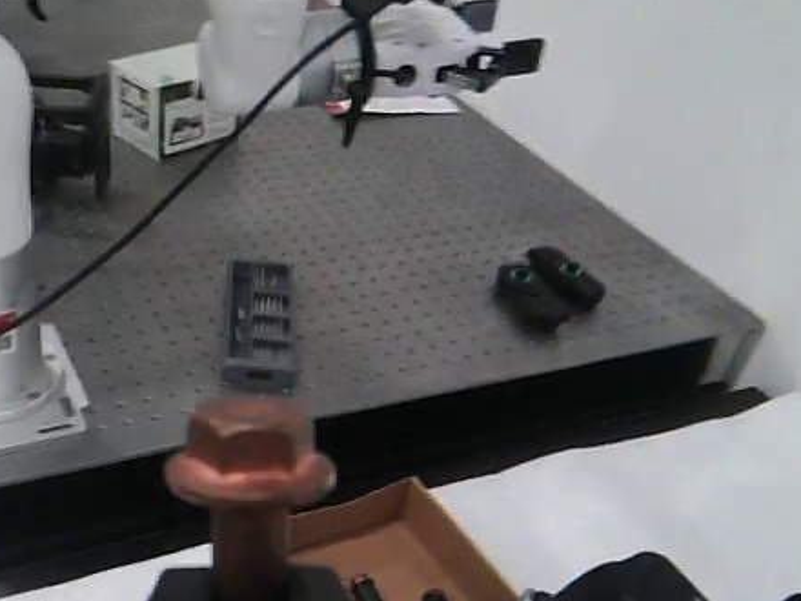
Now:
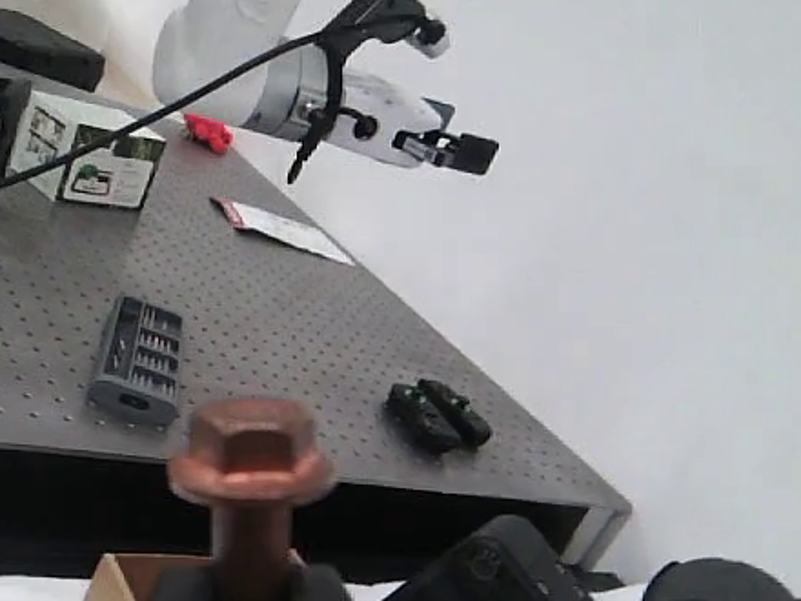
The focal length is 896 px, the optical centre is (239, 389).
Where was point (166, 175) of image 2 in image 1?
hidden
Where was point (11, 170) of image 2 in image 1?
[115, 139]
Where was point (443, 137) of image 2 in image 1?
[485, 55]
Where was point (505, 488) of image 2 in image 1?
[624, 345]
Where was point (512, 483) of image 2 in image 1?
[627, 337]
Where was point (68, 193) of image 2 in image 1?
[168, 149]
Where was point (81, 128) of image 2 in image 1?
[162, 90]
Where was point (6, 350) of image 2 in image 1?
[149, 353]
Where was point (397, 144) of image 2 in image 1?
[440, 79]
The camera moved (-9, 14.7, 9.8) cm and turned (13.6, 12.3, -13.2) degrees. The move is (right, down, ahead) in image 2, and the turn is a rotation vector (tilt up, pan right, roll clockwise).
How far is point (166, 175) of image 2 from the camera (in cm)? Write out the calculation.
In image 1: hidden, so can't triangulate
Estimated depth ~ 128.6 cm
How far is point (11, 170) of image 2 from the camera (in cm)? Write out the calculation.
In image 1: (115, 139)
Lens distortion: small
Without the rotation = (115, 139) rotated by (-13.6, -12.3, 13.2) degrees = (-42, 307)
Parallax in y = 307 - 170 = 137 px
Pixels from centre = 307 - 389 = -82 px
Depth = (focal length * move down - pixels from centre * move ahead) / parallax = (896 * 14.7 - (-82) * 9.8) / 137 = (13171.2 - (-803.6)) / 137 = 13974.8 / 137 = 102.0 cm
